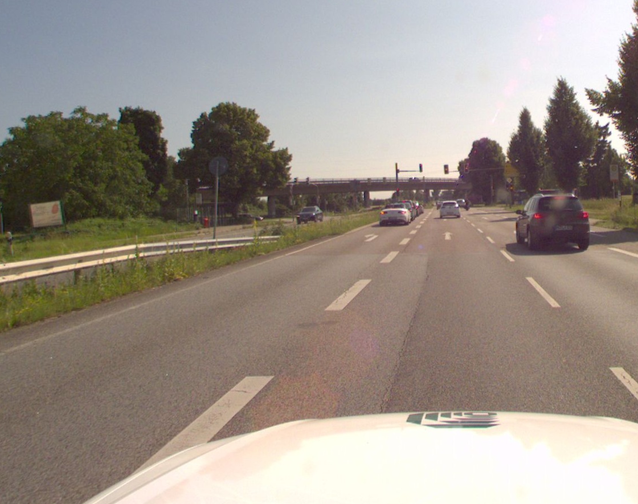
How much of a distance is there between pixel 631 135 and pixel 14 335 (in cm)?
2599

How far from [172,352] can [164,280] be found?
6386mm

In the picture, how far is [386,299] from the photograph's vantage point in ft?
28.9

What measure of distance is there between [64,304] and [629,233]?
20242 mm

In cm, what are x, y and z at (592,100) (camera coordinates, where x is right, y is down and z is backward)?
(1362, -741, -2487)

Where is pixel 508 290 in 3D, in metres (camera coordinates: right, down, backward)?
(3.21, 0.65, -8.92)

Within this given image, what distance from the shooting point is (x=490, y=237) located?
21.7 metres

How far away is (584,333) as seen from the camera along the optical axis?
5.93m

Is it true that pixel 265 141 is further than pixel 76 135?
Yes

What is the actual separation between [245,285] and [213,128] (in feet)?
193

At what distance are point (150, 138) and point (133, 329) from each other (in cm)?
5697

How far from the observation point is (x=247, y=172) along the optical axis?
66056mm

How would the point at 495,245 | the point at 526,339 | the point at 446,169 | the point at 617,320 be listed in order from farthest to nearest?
the point at 446,169
the point at 495,245
the point at 617,320
the point at 526,339

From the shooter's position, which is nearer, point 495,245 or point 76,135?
point 495,245

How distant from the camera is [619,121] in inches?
1007

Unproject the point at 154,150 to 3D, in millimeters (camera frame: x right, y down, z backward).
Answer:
(-16375, -10730, -62582)

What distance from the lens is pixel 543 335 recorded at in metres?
5.85

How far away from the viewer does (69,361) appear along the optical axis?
21.0ft

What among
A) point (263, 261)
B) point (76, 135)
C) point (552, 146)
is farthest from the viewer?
point (76, 135)

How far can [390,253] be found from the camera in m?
16.4

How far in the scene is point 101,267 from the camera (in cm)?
1091

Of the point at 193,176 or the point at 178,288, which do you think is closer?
the point at 178,288

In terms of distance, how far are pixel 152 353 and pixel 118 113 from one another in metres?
60.3
